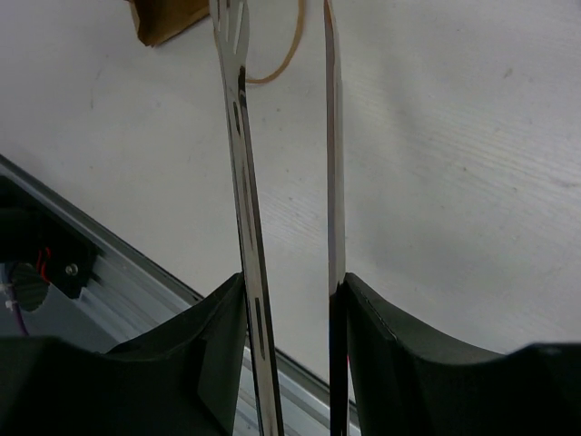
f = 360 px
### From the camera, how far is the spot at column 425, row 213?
26.0 cm

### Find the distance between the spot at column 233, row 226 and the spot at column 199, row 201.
4.5 cm

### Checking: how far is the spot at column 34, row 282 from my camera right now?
43.7 cm

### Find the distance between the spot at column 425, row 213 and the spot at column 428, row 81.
9.6 cm

